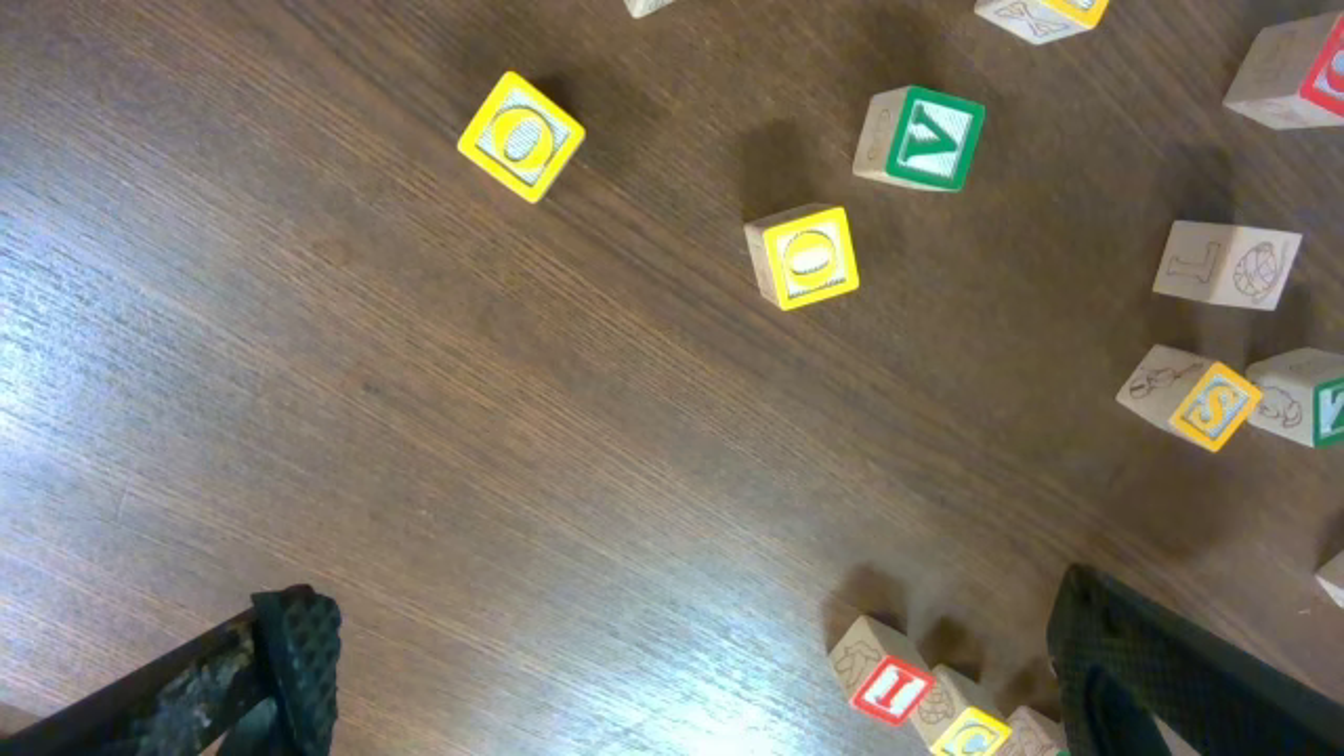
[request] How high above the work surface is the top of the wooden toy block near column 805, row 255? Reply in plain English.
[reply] It reaches 3.1 centimetres.
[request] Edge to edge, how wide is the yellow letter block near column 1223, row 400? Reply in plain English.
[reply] Looks like 3.1 centimetres.
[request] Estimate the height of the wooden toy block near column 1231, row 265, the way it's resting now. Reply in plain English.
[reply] Its top is 3.1 centimetres up.
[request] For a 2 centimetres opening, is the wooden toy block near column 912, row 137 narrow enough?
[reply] No.
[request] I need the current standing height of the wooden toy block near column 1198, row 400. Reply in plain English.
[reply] It's 3.2 centimetres tall.
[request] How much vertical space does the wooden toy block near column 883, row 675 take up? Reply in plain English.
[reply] It stands 3.1 centimetres high.
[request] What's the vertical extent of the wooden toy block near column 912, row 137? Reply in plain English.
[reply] Its top is 3.1 centimetres up.
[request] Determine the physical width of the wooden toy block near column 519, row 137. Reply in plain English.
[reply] Around 3.1 centimetres across.
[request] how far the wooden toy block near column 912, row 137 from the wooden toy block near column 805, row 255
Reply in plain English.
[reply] The distance is about 5.4 centimetres.
